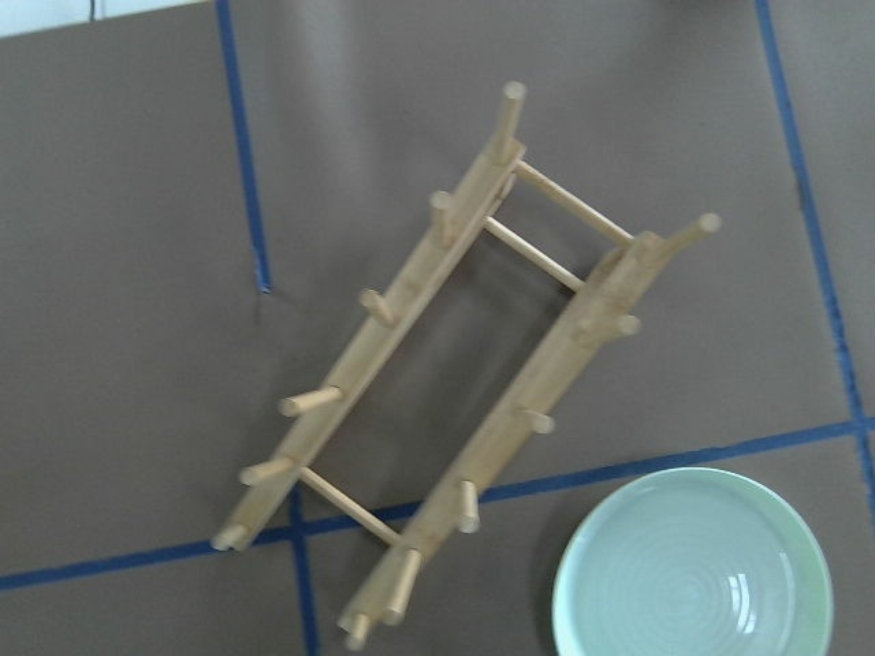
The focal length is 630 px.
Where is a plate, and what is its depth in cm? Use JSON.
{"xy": [693, 561], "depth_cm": 46.5}
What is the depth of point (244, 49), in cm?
50.2
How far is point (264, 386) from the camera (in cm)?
48.3
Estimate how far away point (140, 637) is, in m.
0.465
